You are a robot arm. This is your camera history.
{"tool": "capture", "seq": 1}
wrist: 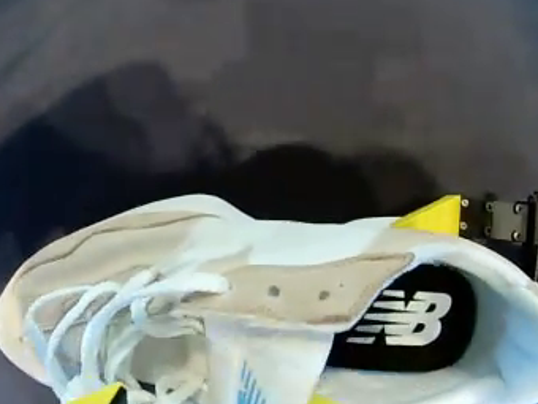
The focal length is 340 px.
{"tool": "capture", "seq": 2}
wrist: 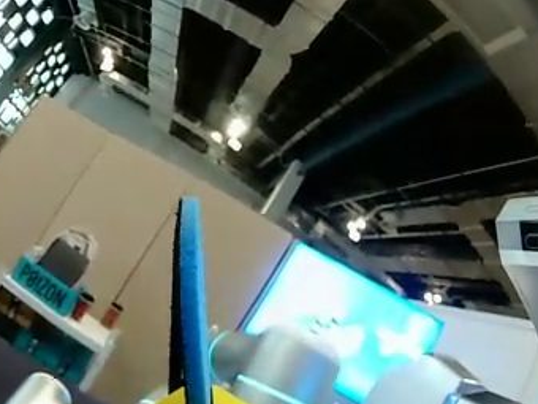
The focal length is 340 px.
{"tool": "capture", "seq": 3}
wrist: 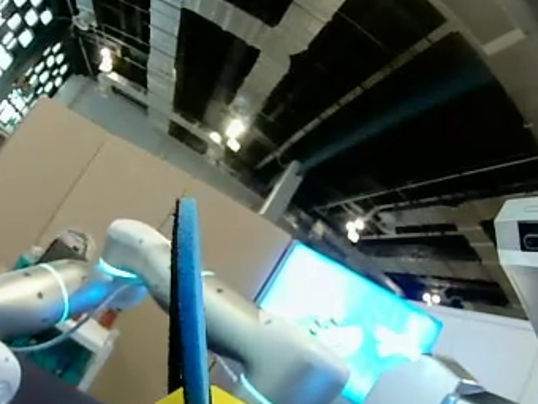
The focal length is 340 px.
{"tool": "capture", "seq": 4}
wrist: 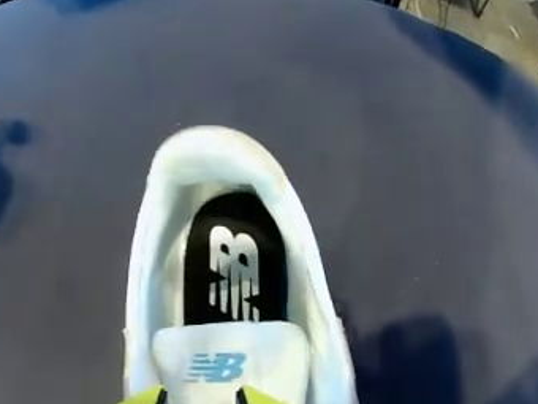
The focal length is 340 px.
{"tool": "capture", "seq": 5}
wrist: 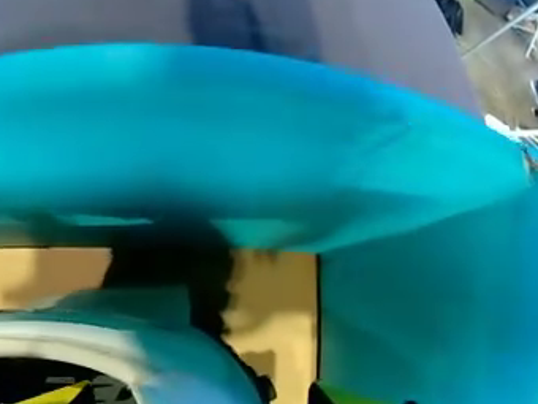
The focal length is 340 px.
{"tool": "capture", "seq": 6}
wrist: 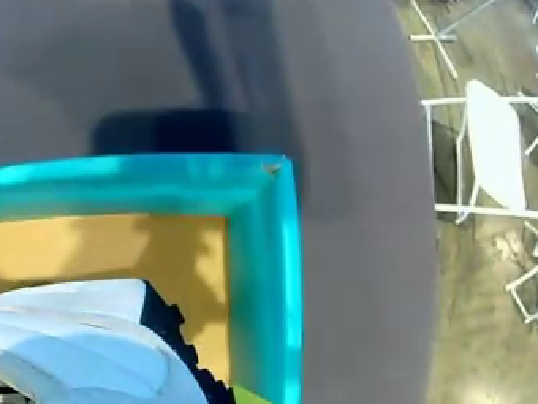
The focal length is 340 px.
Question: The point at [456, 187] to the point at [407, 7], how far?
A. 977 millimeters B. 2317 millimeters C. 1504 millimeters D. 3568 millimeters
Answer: A

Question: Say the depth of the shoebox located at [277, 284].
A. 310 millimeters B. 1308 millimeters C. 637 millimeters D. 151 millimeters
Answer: D

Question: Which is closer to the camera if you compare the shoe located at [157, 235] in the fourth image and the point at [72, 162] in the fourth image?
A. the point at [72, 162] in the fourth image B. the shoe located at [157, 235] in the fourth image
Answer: B

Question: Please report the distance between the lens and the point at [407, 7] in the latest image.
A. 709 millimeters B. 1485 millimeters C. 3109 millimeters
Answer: B

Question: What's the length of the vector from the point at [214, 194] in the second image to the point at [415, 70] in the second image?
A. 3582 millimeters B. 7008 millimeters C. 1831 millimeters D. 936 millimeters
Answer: A

